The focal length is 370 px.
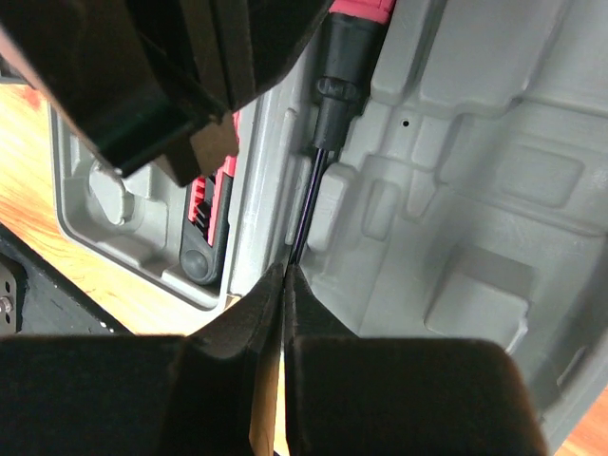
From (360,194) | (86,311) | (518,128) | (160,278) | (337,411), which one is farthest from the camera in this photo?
(86,311)

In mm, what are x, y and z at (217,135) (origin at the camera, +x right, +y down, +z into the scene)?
(-10, -11, 46)

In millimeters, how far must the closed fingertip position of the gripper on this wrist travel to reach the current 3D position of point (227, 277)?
25

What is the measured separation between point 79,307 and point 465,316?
0.262 meters

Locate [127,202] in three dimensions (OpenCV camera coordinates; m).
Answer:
(-0.090, -0.012, 0.192)

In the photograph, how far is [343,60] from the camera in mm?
115

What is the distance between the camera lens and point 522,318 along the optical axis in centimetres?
11.7

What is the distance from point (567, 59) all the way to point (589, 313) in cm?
7.4

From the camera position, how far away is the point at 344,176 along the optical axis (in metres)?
0.133

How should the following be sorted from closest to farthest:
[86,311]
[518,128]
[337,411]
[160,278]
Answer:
[337,411] → [518,128] → [160,278] → [86,311]

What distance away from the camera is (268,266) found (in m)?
0.148

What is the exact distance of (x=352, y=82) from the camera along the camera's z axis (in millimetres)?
117

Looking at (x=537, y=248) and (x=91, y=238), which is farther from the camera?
(x=91, y=238)

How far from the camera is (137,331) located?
244mm

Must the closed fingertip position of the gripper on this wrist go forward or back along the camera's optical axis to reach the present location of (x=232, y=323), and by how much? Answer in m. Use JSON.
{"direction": "back", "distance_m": 0.062}

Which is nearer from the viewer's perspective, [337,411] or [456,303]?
[337,411]

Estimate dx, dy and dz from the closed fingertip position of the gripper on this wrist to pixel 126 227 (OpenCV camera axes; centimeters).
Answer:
(-9.0, -1.8, 5.4)

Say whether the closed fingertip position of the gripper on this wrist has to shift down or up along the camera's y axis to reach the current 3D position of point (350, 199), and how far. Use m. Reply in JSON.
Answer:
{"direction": "up", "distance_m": 0.029}

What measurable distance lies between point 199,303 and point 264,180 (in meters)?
0.076

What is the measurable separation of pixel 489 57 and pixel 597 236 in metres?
0.062

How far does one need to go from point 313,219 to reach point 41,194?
21.3 cm

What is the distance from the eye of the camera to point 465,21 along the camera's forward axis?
101 mm

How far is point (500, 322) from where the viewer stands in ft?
0.391

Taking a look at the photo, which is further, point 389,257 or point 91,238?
point 91,238

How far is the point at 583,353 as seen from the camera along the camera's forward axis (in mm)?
110

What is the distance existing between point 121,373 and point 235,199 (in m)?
0.115

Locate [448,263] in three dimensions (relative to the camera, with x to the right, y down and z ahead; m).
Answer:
(0.052, 0.013, 0.130)
